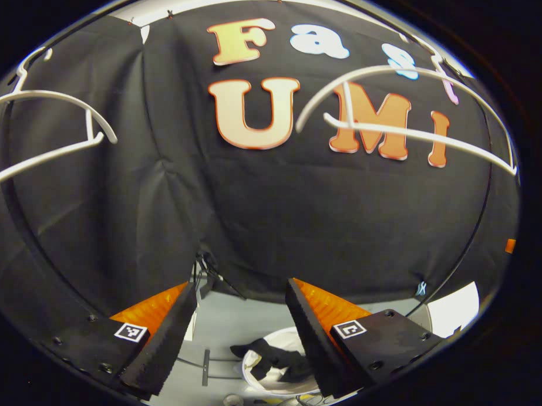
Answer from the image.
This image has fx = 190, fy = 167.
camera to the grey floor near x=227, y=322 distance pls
Roughly 93.5 cm from the viewpoint.
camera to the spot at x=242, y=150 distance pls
Roughly 68.9 cm from the viewpoint.
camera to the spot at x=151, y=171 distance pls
Roughly 66.5 cm from the viewpoint.
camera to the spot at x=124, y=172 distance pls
Roughly 55.0 cm from the viewpoint.
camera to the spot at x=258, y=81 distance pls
Roughly 54.1 cm from the viewpoint.
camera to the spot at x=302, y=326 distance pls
Roughly 9.3 cm from the viewpoint.
